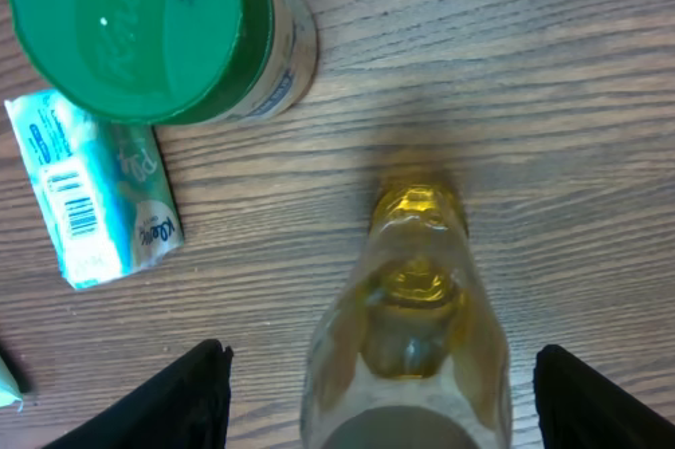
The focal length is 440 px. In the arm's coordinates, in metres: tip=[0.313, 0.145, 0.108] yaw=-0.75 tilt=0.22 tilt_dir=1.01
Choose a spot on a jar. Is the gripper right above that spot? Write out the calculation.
Jar: pixel (167, 44)
Going straight down, the gripper lands at: (406, 228)
Error right in the picture ≈ -0.063 m
Error up in the picture ≈ 0.072 m
Picture right, in the arm's axes = (cos(yaw), sin(yaw)) = (cos(-0.75), sin(-0.75)) = (0.732, -0.682)
Picture up, in the arm's axes = (-sin(yaw), cos(yaw)) = (0.682, 0.732)
Move = error right × picture right + error up × picture up = -0.063 × (0.732, -0.682) + 0.072 × (0.682, 0.732) = (0.003, 0.096) m
New position = tip + move = (0.313, 0.145) + (0.003, 0.096) = (0.316, 0.241) m
Distance to move = √(0.003² + 0.096²) = 0.096 m
Lined up (within 0.02 m)? 0.096 ≥ 0.02, so no
